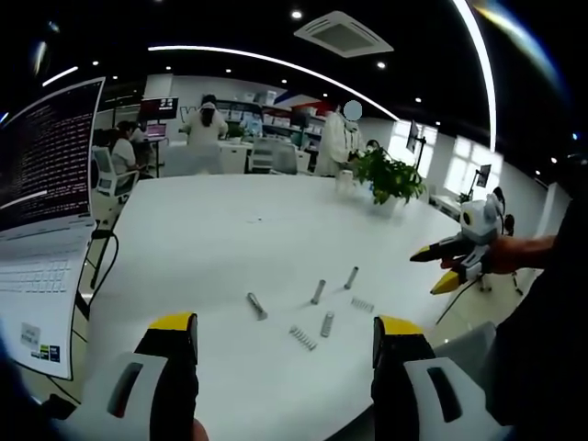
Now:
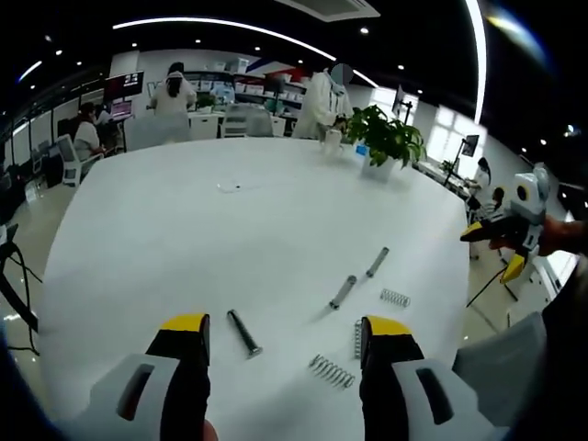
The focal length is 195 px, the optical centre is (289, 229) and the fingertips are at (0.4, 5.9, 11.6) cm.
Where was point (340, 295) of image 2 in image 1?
[316, 295]
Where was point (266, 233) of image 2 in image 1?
[277, 253]
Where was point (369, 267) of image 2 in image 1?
[346, 282]
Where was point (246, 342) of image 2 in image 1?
[257, 309]
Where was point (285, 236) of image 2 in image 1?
[290, 256]
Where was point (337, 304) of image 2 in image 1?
[316, 301]
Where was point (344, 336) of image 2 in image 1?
[318, 321]
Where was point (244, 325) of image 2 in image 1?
[256, 303]
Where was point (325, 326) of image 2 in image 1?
[305, 313]
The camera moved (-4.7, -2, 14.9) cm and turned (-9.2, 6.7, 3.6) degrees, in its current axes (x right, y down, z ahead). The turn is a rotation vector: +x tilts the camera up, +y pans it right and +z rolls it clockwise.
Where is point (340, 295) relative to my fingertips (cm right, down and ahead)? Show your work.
In image 1: (316, 295)
Lens distortion: small
Without the rotation = (316, 295) rotated by (9.2, -6.7, -3.6) degrees = (295, 260)
Shift in x = 295 − 340 = -45 px
Pixels from centre = 295 − 289 = 6 px
Depth = (focal length × move right − pixels from centre × move ahead) ÷ shift = (195 × (-4.7) − 6 × 14.9) ÷ (-45) = (-916.5 − 89.4) ÷ (-45) = -1005.9 ÷ (-45) = 22.4 cm
Right of the camera ≈ 6.3 cm
Down from the camera ≈ 8.1 cm
From the fingertips = (right, down, depth) − fingertips = (6.3, 8.1, 22.4) − (0.4, 5.9, 11.6) = (5.9, 2.2, 10.8) cm
Between the fingers? no
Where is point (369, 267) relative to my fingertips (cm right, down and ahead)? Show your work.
In image 1: (346, 282)
Lens distortion: small
Without the rotation = (346, 282) rotated by (9.2, -6.7, -3.6) degrees = (323, 246)
Shift in x = 323 − 369 = -46 px
Pixels from centre = 323 − 289 = 34 px
Depth = (focal length × move right − pixels from centre × move ahead) ÷ shift = (195 × (-4.7) − 34 × 14.9) ÷ (-46) = (-916.5 − 506.6) ÷ (-46) = -1423.1 ÷ (-46) = 30.9 cm
Right of the camera ≈ 13.8 cm
Down from the camera ≈ 6.6 cm
From the fingertips = (right, down, depth) − fingertips = (13.8, 6.6, 30.9) − (0.4, 5.9, 11.6) = (13.4, 0.7, 19.3) cm
Between the fingers? no
